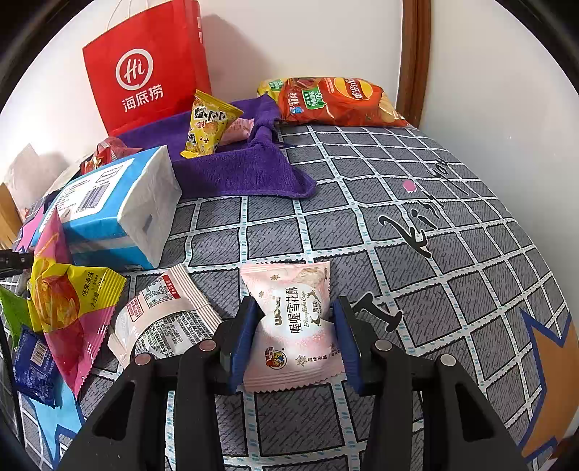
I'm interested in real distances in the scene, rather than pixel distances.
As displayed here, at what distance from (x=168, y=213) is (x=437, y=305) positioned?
20.7 cm

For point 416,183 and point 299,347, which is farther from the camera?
point 416,183

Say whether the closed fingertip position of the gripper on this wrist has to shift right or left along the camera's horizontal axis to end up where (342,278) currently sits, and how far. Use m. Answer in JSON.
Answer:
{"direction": "right", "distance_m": 0.028}

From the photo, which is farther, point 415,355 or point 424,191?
point 424,191

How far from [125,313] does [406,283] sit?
0.173 meters

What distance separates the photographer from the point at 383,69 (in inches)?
15.32

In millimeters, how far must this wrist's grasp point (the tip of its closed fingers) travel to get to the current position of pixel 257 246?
48

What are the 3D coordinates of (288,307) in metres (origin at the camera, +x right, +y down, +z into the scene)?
(-0.003, 0.028, 0.102)

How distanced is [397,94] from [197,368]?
66.1 centimetres

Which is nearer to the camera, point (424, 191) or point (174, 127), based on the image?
point (424, 191)

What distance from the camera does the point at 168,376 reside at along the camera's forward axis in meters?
0.061

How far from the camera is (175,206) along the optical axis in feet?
0.577

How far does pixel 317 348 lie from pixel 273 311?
0.027 metres

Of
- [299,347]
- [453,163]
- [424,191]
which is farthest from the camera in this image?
[453,163]

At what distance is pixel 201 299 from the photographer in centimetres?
12.0

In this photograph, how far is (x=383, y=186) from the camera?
0.187m

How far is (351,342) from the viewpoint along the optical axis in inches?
3.08

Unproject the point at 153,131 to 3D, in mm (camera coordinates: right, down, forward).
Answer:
(-245, -201, 295)

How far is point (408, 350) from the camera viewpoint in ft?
0.317

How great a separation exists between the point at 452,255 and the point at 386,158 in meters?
0.146

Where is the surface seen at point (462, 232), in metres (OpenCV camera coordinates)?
(0.143, -0.012, 0.149)

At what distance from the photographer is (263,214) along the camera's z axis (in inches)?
6.64

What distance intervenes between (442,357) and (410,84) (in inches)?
23.79

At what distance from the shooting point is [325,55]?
1.187ft

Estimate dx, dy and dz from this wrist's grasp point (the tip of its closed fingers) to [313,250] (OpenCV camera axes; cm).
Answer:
(1.2, -3.4, 1.5)

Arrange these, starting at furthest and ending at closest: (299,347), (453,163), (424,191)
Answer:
(453,163), (424,191), (299,347)

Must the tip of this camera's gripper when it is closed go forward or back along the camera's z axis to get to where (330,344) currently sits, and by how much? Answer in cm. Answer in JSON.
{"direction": "back", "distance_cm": 3.2}
